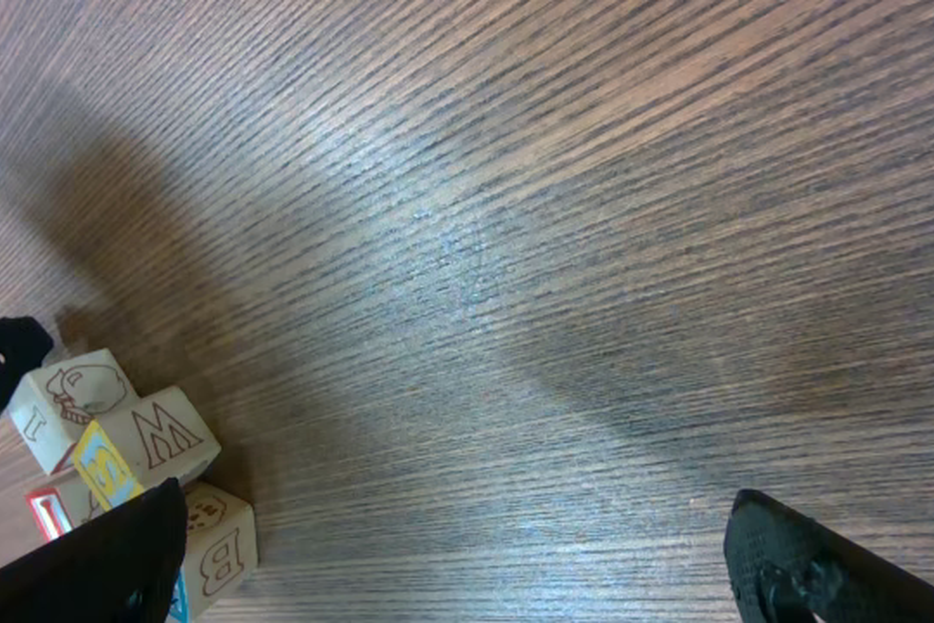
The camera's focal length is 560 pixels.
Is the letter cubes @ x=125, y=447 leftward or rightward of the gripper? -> left
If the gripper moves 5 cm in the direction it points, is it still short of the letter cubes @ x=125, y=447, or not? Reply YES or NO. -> YES
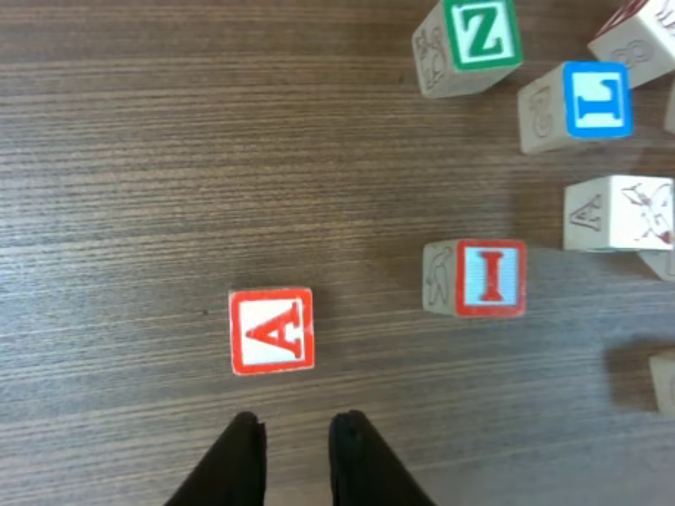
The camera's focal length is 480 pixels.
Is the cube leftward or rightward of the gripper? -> left
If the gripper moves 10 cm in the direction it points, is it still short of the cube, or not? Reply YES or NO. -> NO
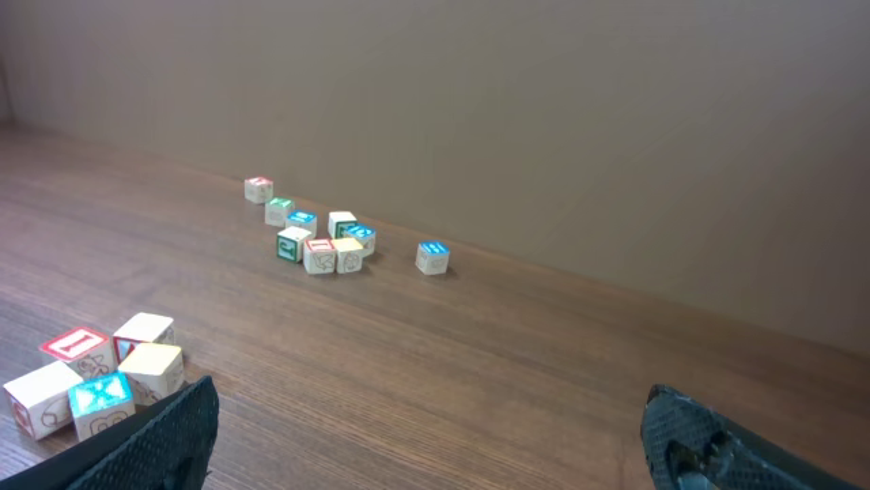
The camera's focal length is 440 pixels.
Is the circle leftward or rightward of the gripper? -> left
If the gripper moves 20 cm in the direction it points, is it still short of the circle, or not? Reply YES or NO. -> NO
